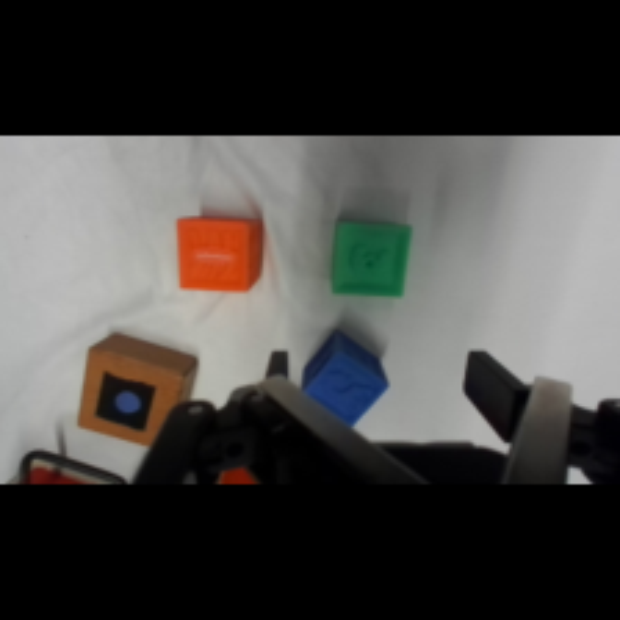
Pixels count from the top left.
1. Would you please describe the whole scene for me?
A robot gripper reaches in from the bottom of the picture over a white, slightly wrinkled surface. Several colourful blocks are spread out in front of it, including orange, green, blue and brown ones. Black bands fill the top and bottom of the image.
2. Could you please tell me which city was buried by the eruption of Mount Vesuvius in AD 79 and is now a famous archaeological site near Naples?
Pompeii was buried by that eruption and is now a famous archaeological site.
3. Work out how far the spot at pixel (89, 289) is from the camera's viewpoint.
The camera is separated from the spot at pixel (89, 289) by 12.6 in.
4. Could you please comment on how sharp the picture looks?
The picture is rather soft and blurry, with little fine detail.
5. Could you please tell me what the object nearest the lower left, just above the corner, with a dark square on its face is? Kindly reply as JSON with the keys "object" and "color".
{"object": "block", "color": "brown"}
